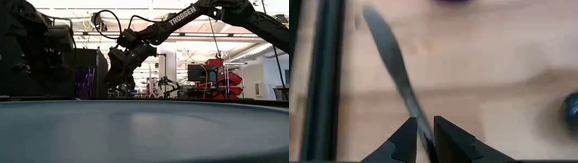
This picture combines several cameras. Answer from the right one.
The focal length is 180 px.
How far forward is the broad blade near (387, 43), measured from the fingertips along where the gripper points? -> about 8.0 cm
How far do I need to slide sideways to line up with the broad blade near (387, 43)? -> left: 3.2 cm
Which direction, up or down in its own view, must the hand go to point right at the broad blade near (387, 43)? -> up
